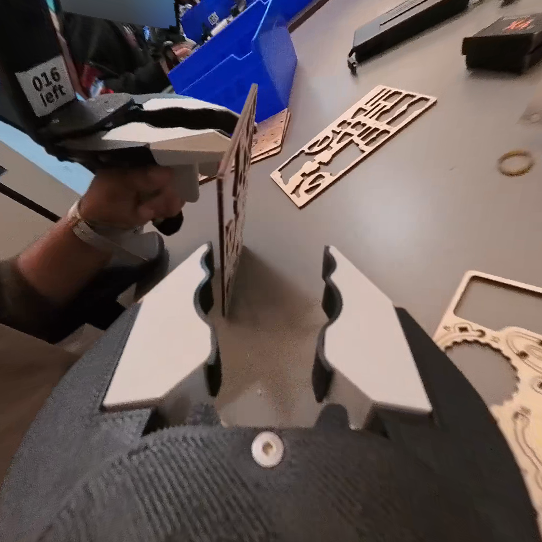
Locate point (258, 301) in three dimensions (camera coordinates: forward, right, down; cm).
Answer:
(24.3, -1.2, 2.8)

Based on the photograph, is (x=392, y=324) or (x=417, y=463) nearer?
(x=417, y=463)

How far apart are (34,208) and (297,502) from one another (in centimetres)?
111.7

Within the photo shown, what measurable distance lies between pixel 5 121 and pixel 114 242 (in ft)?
3.424

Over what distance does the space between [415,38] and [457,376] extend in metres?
0.428

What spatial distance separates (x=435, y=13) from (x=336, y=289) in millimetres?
412

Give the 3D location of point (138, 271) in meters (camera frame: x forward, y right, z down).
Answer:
(0.368, -0.187, 0.000)

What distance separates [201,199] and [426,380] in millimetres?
400

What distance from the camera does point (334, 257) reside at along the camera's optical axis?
0.390 ft

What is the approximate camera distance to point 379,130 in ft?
0.880

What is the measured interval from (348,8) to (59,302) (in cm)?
69.3

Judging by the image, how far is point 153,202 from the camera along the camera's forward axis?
9.55 inches

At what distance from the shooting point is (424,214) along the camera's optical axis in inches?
7.90

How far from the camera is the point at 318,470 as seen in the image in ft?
0.156

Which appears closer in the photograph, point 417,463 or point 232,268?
point 417,463

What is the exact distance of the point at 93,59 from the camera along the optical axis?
0.947 m

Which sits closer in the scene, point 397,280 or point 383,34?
point 397,280

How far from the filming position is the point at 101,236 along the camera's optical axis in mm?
261

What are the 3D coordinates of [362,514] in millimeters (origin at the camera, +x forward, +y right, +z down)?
(43, 15, 39)

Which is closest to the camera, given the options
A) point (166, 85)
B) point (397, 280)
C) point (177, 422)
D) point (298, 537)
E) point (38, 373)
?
point (298, 537)

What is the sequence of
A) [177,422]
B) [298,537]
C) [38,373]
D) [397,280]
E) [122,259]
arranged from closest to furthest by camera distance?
[298,537] → [177,422] → [397,280] → [38,373] → [122,259]

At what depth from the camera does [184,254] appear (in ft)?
1.164

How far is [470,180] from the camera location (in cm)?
19.4
